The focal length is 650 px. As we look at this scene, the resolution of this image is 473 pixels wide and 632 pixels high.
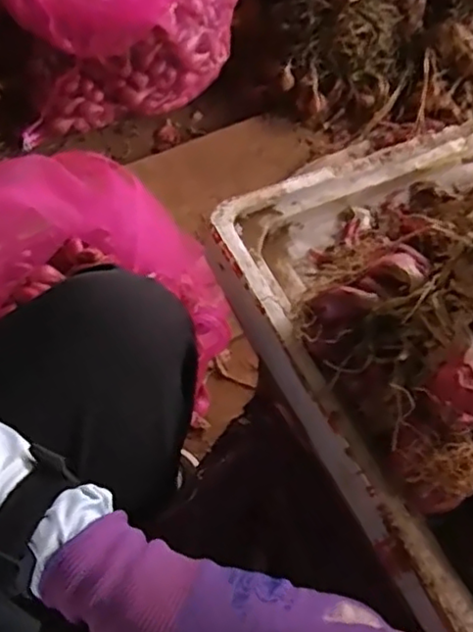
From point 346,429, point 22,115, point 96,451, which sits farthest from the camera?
point 22,115

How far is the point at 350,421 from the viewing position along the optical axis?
433mm

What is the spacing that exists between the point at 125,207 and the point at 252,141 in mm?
462

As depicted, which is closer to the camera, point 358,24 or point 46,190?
point 46,190

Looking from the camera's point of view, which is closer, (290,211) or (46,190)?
(290,211)

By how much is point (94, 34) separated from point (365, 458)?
794 millimetres

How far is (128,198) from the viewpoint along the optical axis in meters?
0.696

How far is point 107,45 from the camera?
977 mm

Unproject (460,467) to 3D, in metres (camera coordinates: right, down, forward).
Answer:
(0.122, 0.084, 0.360)

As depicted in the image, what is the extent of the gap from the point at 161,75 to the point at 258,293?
68.5 cm

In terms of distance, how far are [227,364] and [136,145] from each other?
43.9cm

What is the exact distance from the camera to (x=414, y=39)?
3.764 ft

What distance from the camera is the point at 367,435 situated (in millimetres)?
436

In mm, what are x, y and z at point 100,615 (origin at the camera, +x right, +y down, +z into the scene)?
(-61, 135, 278)

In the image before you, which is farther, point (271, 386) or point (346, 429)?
point (271, 386)

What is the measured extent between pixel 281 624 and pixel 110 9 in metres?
0.872

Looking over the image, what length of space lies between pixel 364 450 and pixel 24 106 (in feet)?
2.853

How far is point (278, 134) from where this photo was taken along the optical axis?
1.120 metres

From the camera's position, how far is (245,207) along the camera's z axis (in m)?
0.504

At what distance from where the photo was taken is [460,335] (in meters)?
0.403

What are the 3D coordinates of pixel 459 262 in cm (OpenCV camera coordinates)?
(13.6, -3.2, 41.3)

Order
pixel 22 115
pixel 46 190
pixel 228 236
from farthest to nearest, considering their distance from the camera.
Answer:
pixel 22 115, pixel 46 190, pixel 228 236

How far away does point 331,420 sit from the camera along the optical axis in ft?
1.407
